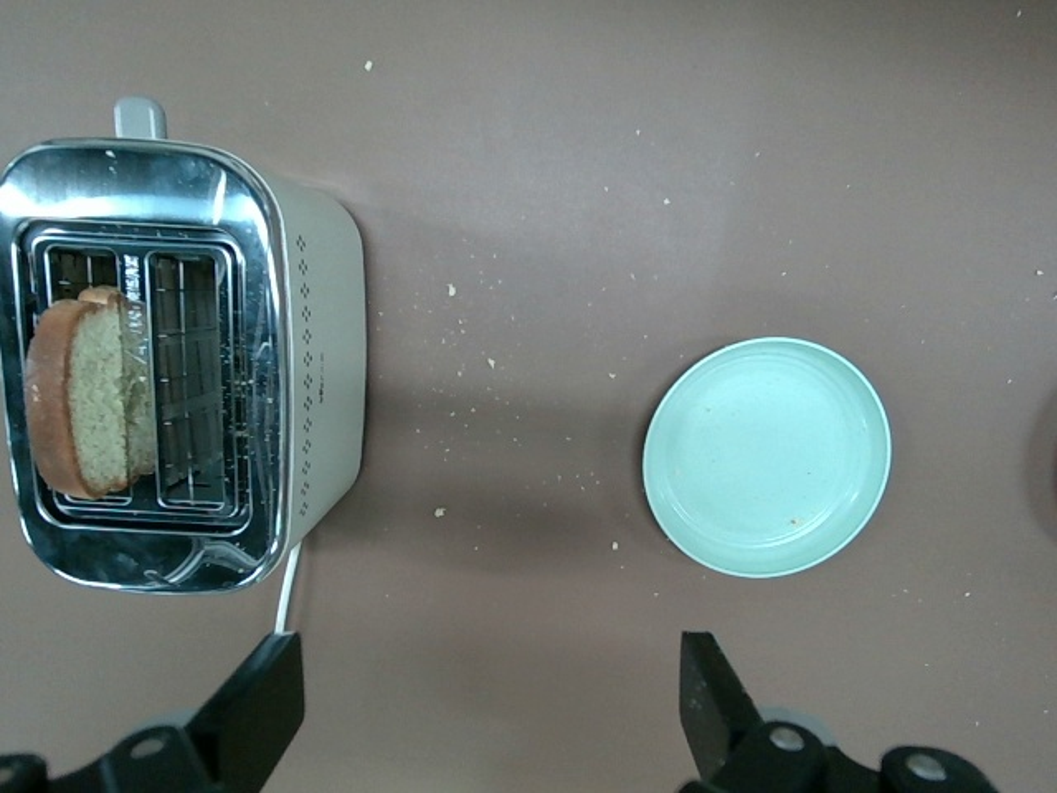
Which is nearer in depth, the pale green plate or the toaster?
Answer:
toaster
how far the toaster at (236, 263) from the pale green plate at (768, 441)
Give it in inches. Just the number.
Answer:
16.2
Teleop here, how wide is the pale green plate so I can set the jaws in inches? Just the number.
Answer:
7.8
